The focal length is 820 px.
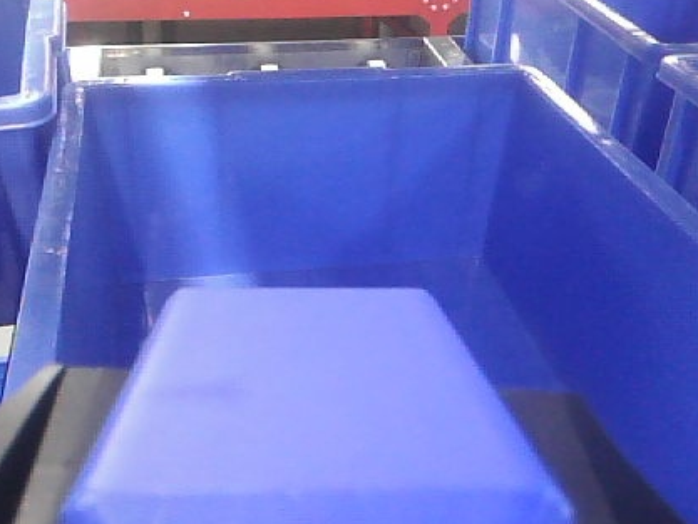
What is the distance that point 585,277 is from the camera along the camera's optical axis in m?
0.56

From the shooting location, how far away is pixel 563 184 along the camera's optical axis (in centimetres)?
58.0

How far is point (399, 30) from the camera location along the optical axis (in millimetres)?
1495

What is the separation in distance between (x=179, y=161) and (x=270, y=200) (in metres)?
0.08

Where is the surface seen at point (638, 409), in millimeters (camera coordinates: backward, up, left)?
(-502, -86, -169)

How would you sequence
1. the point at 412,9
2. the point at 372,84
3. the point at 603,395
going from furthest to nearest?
the point at 412,9
the point at 372,84
the point at 603,395

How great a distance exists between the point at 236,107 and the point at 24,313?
0.29 metres

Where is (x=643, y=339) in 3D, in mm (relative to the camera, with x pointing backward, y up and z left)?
(-496, -45, -170)

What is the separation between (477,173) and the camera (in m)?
0.68

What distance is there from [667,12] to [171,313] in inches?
48.58

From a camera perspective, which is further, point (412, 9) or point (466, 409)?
point (412, 9)

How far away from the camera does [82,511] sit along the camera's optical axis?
67mm

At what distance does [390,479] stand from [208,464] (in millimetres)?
16

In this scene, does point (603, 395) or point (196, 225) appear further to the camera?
point (196, 225)

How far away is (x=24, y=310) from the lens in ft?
1.15

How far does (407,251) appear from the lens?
70.3 centimetres

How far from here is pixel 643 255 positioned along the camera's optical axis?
491 millimetres

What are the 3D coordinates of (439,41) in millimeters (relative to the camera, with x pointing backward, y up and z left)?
(-1216, 321, -130)

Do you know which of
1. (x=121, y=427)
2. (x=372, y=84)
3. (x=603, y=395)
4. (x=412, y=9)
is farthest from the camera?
(x=412, y=9)

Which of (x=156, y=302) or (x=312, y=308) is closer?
(x=312, y=308)

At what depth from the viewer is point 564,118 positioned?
0.58 metres

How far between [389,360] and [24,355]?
0.27 meters

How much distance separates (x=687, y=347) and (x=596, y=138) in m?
0.15
